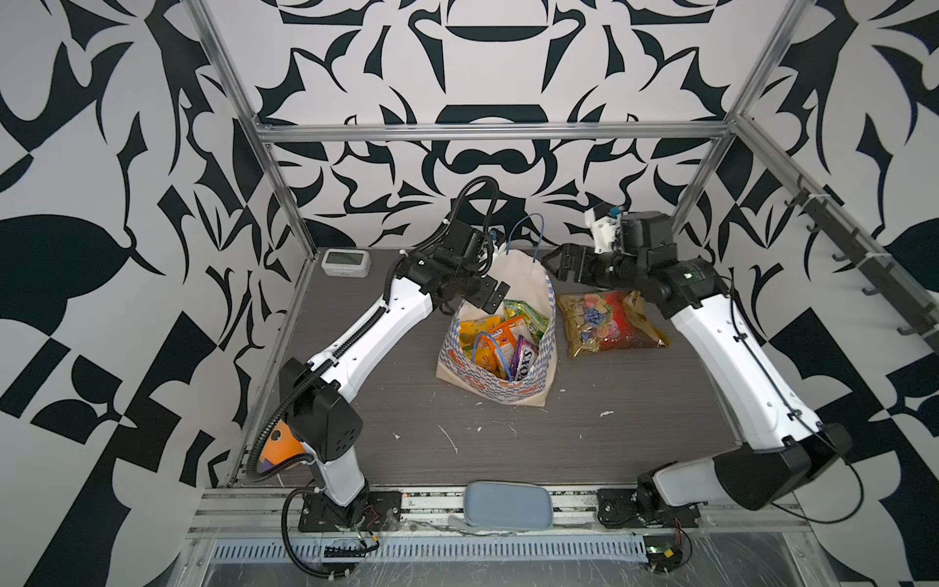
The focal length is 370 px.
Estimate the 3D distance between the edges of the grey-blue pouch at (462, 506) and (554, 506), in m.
0.183
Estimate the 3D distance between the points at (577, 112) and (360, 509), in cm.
100.4
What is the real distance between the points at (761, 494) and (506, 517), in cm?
44.9
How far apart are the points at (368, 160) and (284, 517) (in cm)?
85.4
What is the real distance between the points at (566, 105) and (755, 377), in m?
0.754
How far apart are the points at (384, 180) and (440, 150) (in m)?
0.192
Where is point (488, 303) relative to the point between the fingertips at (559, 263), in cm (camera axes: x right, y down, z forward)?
-14.1, 7.9, -0.8
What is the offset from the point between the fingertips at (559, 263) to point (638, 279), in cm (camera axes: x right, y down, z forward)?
6.8, 3.5, -19.9
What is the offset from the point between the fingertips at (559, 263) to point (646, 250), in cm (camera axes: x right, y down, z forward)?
7.6, -0.5, -20.5
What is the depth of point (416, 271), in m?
0.555
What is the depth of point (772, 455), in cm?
39.7
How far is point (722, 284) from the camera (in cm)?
48.7
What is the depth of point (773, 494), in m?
0.407
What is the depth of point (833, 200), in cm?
68.5
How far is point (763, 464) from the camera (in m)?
0.409
